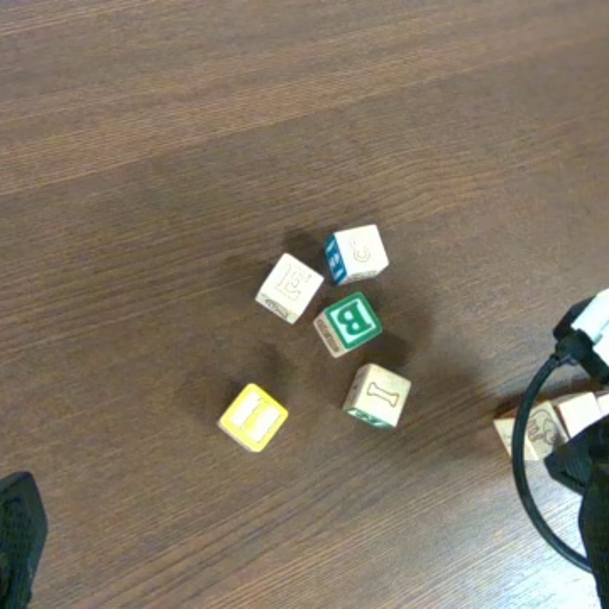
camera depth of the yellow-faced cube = 32.1 cm
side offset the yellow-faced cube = left 3.7 cm
